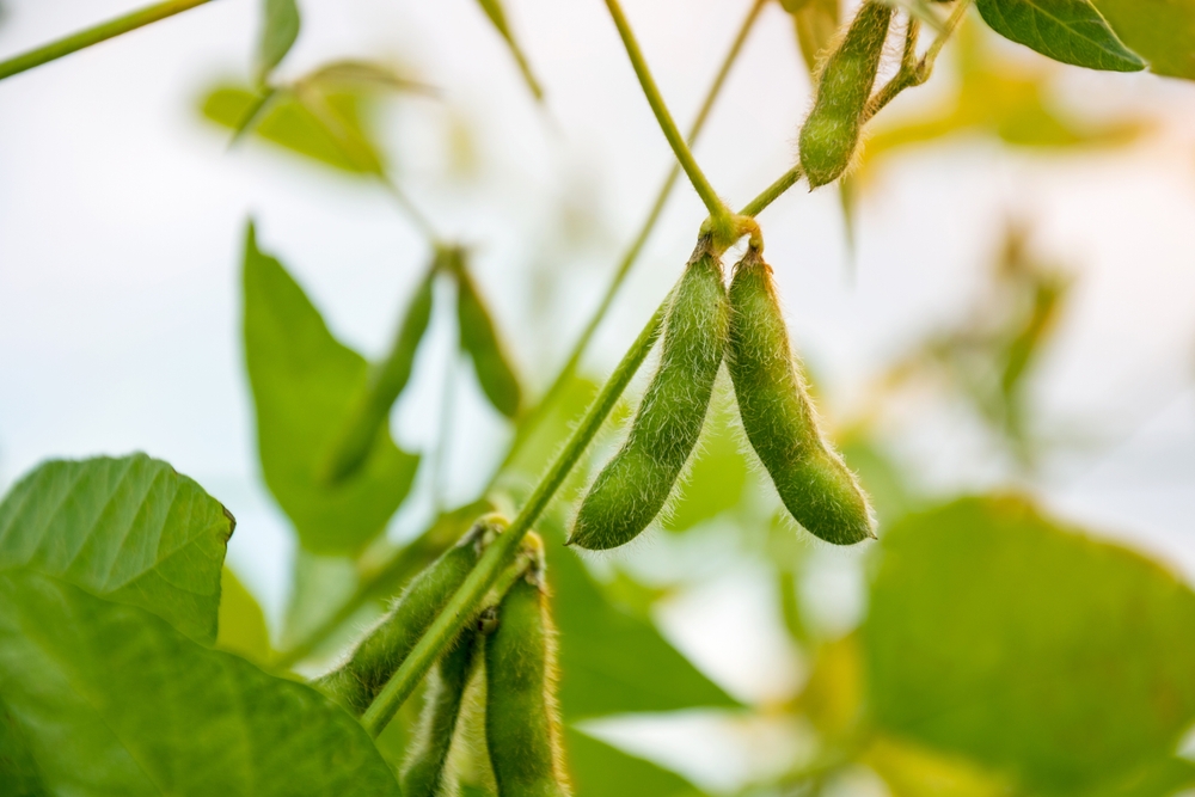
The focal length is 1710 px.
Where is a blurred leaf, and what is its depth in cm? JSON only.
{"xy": [313, 415], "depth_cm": 37.9}
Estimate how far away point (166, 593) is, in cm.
24.4
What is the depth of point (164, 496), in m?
0.244
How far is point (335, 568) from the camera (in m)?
0.407
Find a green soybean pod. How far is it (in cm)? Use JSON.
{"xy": [662, 415], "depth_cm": 23.8}
